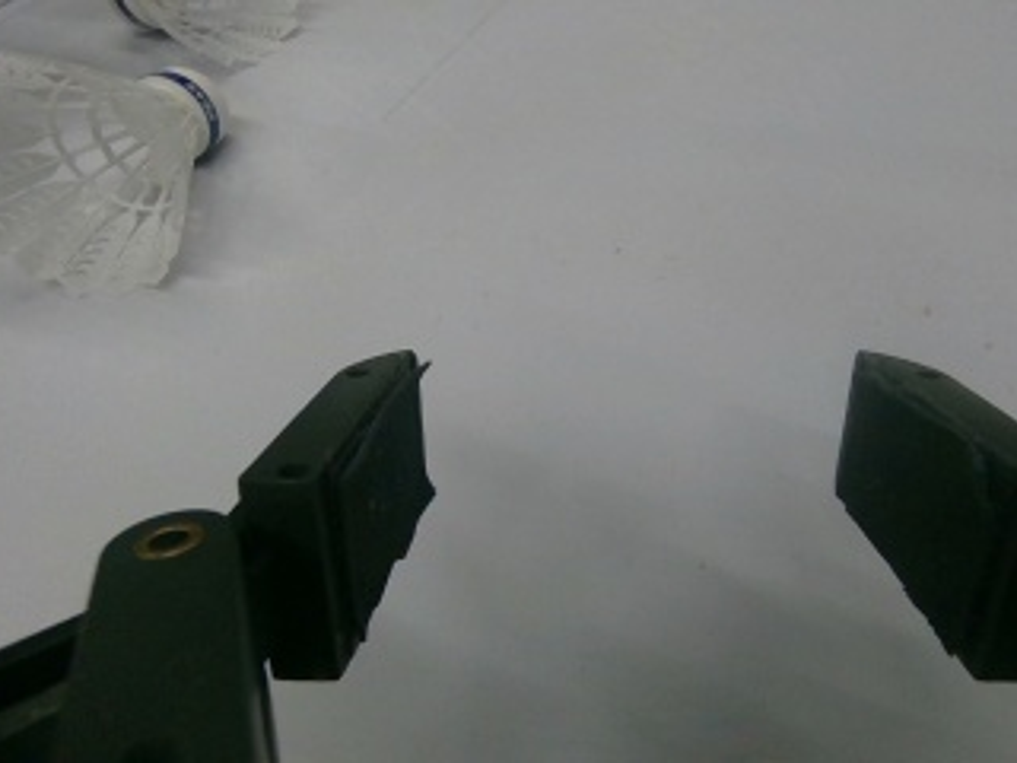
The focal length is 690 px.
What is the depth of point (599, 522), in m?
0.131
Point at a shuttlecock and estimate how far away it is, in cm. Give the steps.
Location: (81, 157)
Edges: (50, 285), (70, 64)
Size in the image = sqrt((70 - 50)^2 + (285 - 64)^2) = 222 px
Physical size: about 5.9 cm
Distance from the camera = focal length * physical size / size in the image = 690 * 5.9 / 222 = 18.3 cm
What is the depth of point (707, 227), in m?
0.180
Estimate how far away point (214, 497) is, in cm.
14.2
